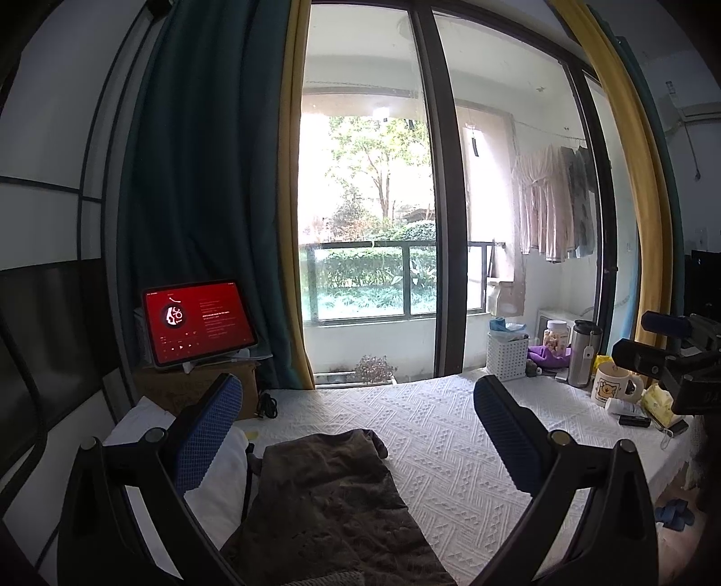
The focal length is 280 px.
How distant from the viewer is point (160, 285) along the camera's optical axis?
56.2 cm

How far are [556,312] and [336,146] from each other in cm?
245.8

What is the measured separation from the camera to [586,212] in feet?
4.11

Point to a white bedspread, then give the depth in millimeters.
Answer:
(432,432), 489 millimeters

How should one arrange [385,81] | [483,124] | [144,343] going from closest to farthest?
1. [144,343]
2. [385,81]
3. [483,124]

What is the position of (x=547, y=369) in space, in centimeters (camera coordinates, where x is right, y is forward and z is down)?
(53.6, 63.4, 20.3)

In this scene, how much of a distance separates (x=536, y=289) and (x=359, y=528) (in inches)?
104.09

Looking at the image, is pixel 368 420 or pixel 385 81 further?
pixel 385 81

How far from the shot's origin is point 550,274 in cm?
222.7

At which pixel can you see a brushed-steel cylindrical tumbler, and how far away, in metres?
[584,351], 0.495 metres

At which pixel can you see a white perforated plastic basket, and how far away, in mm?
[506,356], 641 mm

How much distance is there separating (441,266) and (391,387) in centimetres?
36.2

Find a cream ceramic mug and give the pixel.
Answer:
(612, 386)

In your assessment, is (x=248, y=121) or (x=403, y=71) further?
(x=403, y=71)

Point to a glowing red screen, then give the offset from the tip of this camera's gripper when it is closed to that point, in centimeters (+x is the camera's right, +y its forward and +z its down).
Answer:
(198, 322), offset (-33.9, 38.5, 1.7)

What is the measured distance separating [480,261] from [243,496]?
99.17 inches

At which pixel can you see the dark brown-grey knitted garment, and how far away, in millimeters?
(329,500), 307 millimeters

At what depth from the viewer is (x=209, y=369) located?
0.48m

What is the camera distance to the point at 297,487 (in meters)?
0.32

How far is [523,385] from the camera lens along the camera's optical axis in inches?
23.94

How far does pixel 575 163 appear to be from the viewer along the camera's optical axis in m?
1.20

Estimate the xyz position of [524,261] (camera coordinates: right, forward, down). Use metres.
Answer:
(1.516, 2.199, -0.338)

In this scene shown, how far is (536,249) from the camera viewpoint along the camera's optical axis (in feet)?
5.81
